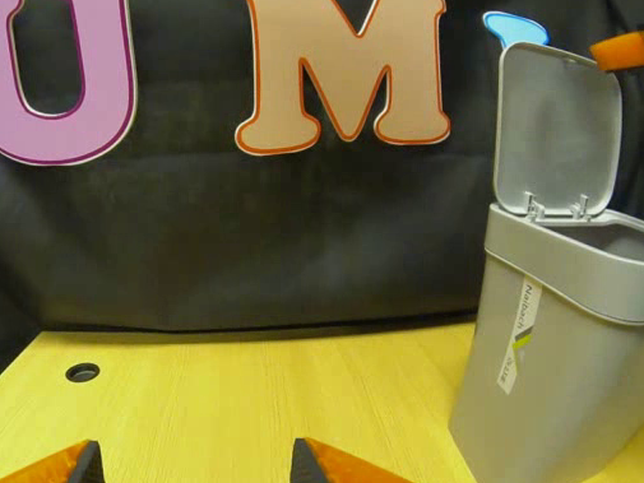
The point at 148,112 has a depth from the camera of 17 in.
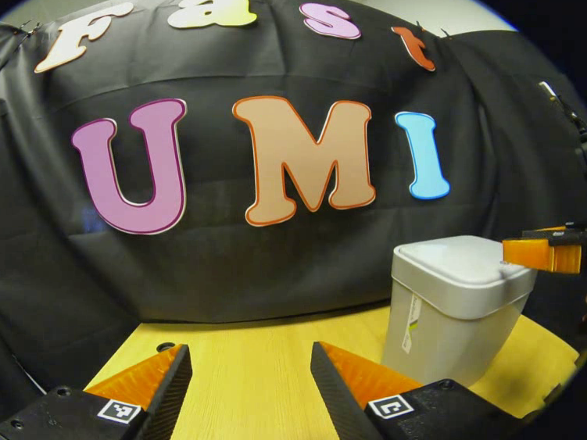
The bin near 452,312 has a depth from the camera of 9 in.
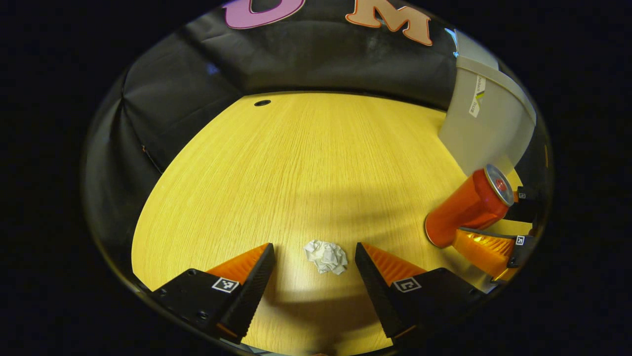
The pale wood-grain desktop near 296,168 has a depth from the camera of 9 in.
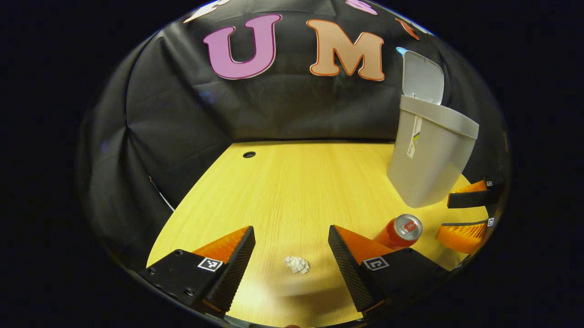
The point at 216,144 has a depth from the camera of 22 in.
